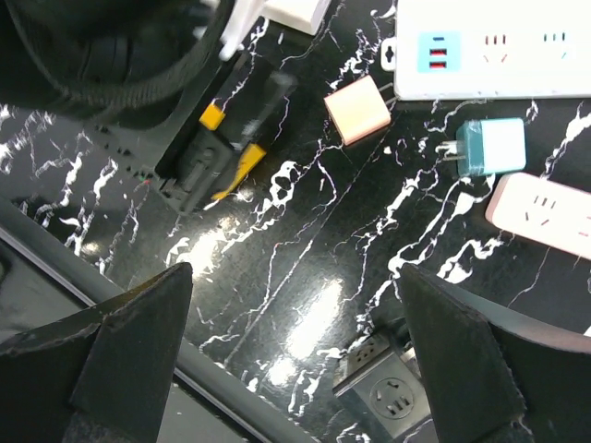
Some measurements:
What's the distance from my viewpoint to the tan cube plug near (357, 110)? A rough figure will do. About 296 mm.
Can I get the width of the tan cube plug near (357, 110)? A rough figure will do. About 42 mm.
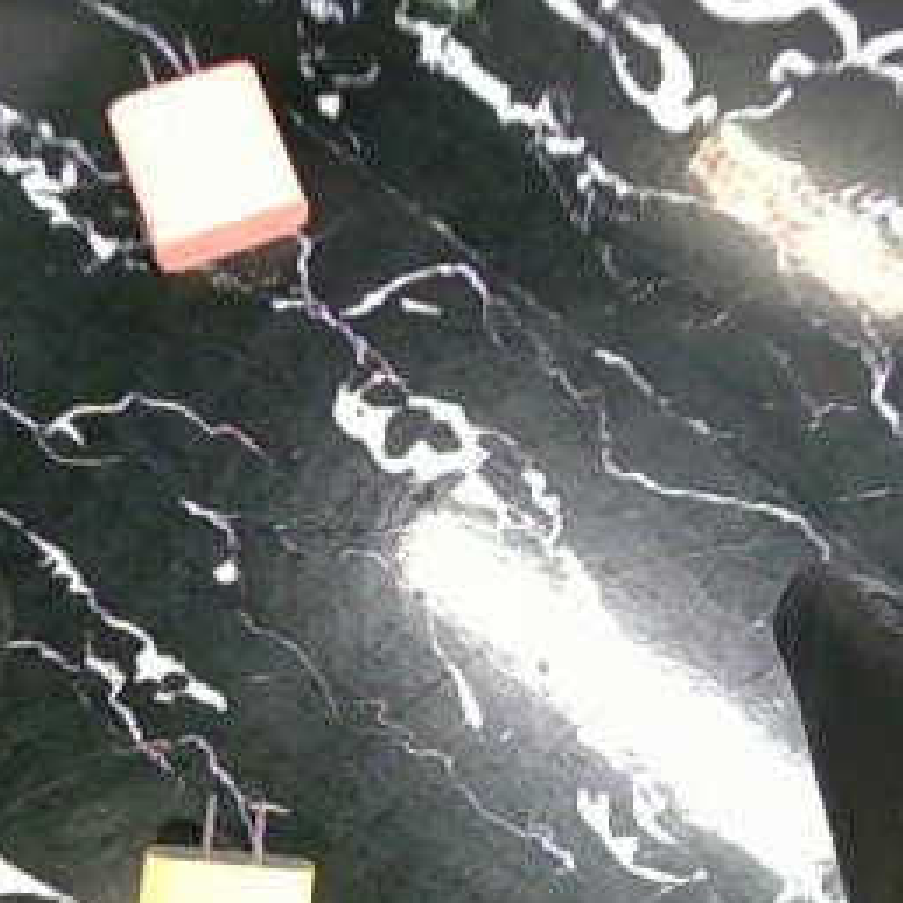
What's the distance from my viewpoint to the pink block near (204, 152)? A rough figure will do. About 360 mm.
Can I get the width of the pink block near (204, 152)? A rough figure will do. About 41 mm.
